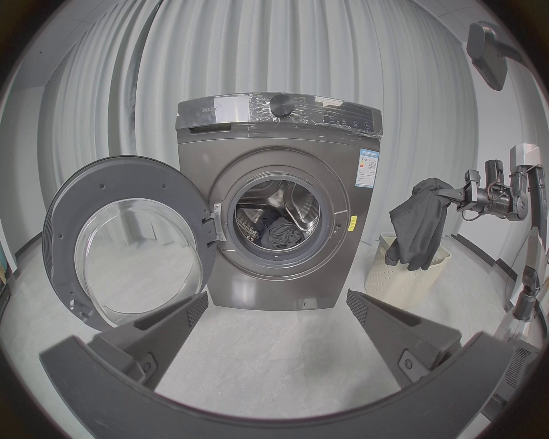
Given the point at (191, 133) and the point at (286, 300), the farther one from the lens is the point at (286, 300).
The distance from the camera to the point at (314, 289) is 0.573 m.
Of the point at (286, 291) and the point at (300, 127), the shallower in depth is the point at (300, 127).
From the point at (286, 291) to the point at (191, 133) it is 0.644 m.
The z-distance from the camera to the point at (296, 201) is 0.730 m.
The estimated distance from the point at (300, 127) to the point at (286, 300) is 0.648 m.
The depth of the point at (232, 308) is 0.644 m.
